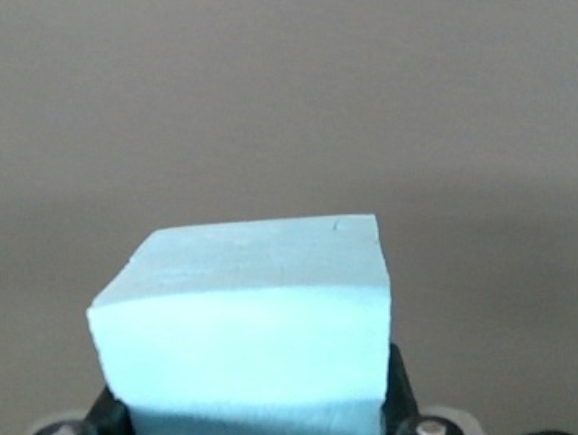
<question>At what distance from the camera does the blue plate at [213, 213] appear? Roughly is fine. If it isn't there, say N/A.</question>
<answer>N/A</answer>
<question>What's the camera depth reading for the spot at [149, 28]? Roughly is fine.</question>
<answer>~0.40 m</answer>
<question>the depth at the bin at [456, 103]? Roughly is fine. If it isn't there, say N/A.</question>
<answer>N/A</answer>
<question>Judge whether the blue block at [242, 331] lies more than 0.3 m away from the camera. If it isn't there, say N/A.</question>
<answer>no</answer>
